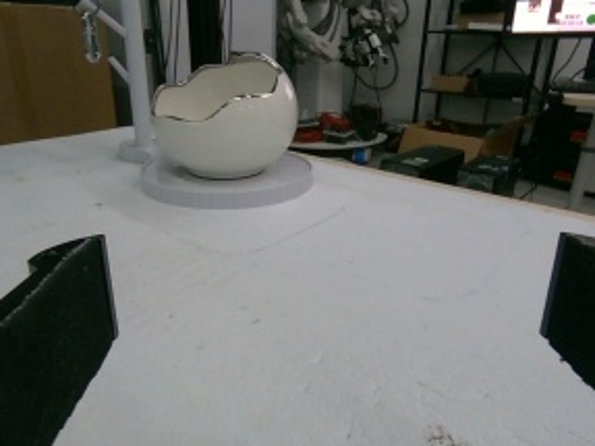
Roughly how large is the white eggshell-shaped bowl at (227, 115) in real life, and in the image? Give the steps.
Physical span ≈ 12.1 cm
Opposite edges: (154, 116), (295, 116)
Apparent span = 295 − 154 = 141 px
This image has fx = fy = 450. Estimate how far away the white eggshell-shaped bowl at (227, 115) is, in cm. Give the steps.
Depth = focal length × physical span ÷ apparent span = 450 × 12.1 ÷ 141 = 38.6 cm
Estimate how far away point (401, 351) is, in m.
0.210
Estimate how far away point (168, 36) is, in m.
1.747
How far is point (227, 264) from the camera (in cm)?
28.7
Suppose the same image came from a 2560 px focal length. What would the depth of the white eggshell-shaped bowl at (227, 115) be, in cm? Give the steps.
Depth = focal length × physical span ÷ apparent span = 2560 × 12.1 ÷ 141 = 219.7 cm
